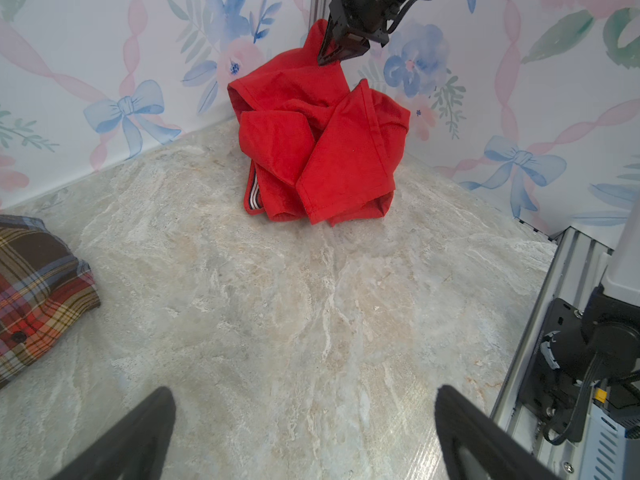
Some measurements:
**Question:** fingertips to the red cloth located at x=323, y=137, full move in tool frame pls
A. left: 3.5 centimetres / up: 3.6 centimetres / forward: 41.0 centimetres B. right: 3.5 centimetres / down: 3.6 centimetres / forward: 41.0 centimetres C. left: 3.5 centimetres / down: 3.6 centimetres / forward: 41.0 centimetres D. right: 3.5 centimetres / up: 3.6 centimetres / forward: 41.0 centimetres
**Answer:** D

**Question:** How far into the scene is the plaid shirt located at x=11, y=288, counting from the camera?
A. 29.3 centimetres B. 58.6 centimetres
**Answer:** A

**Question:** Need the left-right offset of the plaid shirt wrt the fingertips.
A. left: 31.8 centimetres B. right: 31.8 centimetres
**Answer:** A

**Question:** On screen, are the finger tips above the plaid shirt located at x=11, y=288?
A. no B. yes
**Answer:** A

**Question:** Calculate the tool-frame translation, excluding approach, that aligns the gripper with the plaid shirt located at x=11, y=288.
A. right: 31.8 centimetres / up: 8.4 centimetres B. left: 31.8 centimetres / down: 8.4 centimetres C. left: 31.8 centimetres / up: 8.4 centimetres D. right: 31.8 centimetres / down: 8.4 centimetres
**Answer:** B

